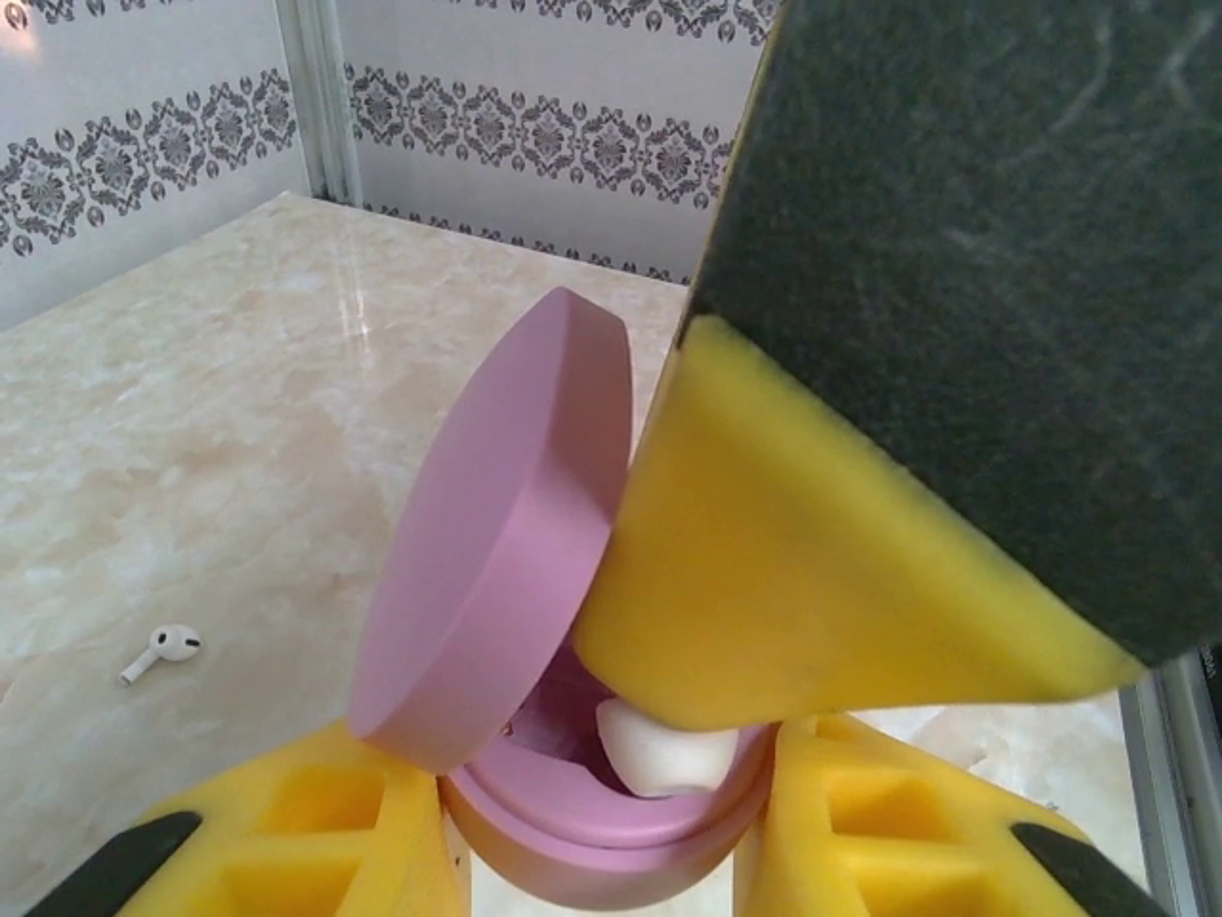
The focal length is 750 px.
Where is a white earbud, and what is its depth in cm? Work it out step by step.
Location: (659, 759)
Opposite edges: (602, 740), (727, 774)
Span in pixels = √((727 - 602)² + (774 - 740)²) = 130 px
Physical span ≈ 1.2 cm
Distance from the camera = focal length × physical span / span in pixels = 750 × 1.2 / 130 = 6.9 cm
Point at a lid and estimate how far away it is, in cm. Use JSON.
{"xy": [485, 574], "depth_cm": 5.6}
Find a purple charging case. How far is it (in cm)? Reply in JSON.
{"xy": [472, 688], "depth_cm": 5.6}
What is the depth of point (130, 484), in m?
0.409
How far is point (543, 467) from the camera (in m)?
0.061
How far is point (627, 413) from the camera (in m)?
0.066
